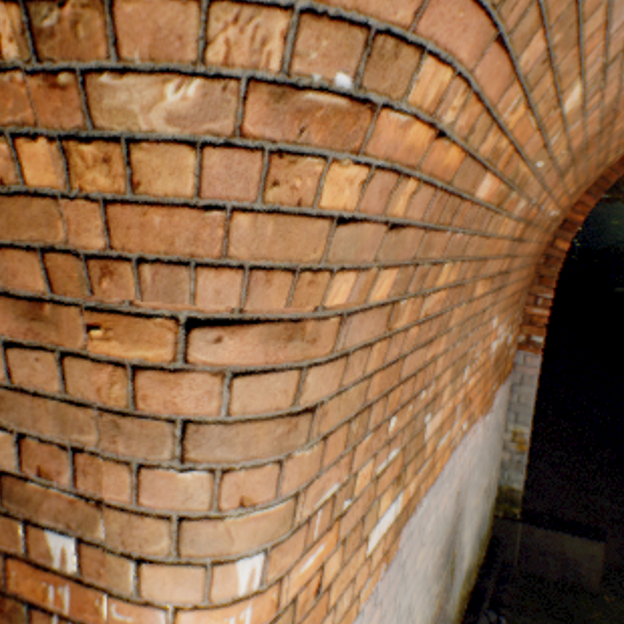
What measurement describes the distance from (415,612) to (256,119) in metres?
2.70

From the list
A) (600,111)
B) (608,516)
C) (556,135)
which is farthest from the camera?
(608,516)

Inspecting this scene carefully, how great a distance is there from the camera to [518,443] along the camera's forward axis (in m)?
6.04

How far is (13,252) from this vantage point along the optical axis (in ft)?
3.50

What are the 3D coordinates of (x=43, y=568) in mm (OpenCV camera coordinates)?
(-534, 507, 1263)

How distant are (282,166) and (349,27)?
0.68ft

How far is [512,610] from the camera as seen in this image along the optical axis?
5449 millimetres

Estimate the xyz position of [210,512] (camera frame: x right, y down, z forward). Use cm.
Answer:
(-18, 35, 114)

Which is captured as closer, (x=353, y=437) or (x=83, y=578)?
(x=83, y=578)

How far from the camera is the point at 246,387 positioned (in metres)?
1.08

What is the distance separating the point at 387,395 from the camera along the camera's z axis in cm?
178

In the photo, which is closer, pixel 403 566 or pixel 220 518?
pixel 220 518

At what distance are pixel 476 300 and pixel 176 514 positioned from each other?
200 centimetres

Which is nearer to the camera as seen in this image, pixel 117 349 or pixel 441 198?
pixel 117 349

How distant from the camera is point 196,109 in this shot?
2.83ft

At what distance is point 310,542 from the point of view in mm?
1442

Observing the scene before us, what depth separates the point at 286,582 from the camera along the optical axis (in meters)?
1.35

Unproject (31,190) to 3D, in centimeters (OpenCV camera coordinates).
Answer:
(-44, -19, 99)

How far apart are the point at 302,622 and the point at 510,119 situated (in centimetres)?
130

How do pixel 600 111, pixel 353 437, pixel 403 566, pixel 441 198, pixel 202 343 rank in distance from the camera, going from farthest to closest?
1. pixel 600 111
2. pixel 403 566
3. pixel 353 437
4. pixel 441 198
5. pixel 202 343

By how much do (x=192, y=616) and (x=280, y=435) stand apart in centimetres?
37

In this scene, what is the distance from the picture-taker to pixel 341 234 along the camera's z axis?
1065 millimetres

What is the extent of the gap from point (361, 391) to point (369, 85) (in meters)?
0.79
